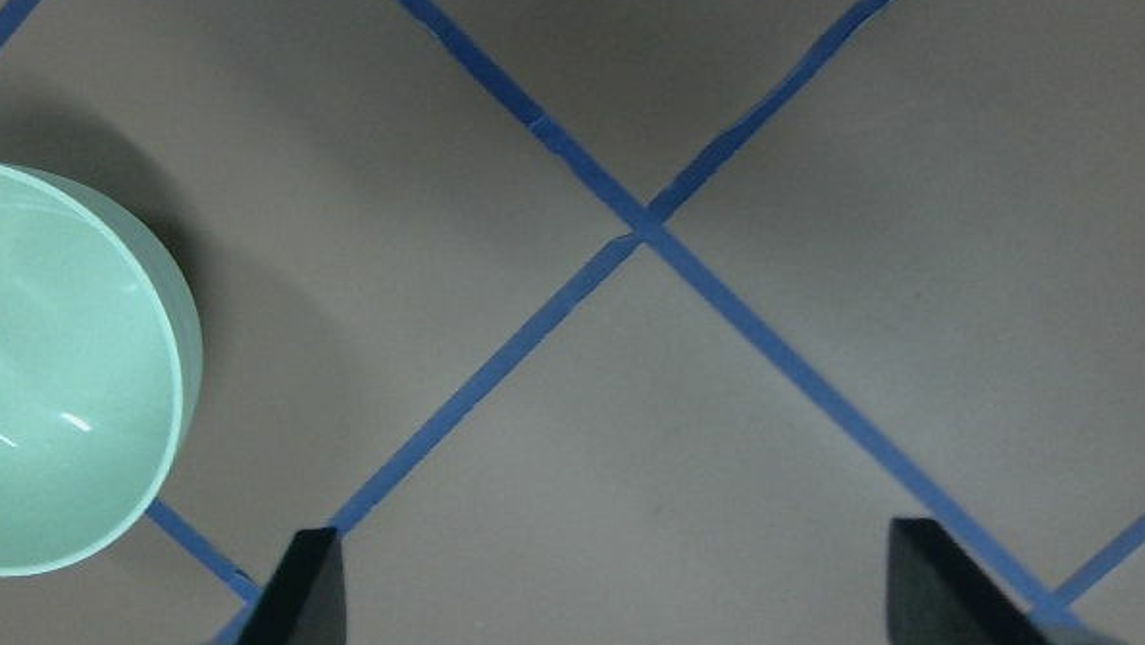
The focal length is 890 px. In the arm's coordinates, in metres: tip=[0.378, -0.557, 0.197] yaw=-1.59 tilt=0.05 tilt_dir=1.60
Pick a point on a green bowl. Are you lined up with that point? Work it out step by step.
Green bowl: pixel (58, 314)
Where the gripper would land: (599, 308)
Gap right in the image ≈ -0.216 m
Gap up in the image ≈ 0.001 m
Image right, in the arm's axes = (cos(yaw), sin(yaw)) = (cos(-1.59), sin(-1.59)) = (-0.019, -1.000)
Image up, in the arm's axes = (-sin(yaw), cos(yaw)) = (1.000, -0.019)
Move = gap right × image right + gap up × image up = -0.216 × (-0.019, -1.000) + 0.001 × (1.000, -0.019) = (0.005, 0.216) m
Target = tip + move = (0.378, -0.557) + (0.005, 0.216) = (0.383, -0.341) m
Distance to move = √(0.005² + 0.216²) = 0.216 m
Lined up (within 0.02 m)? 0.216 ≥ 0.02, so no
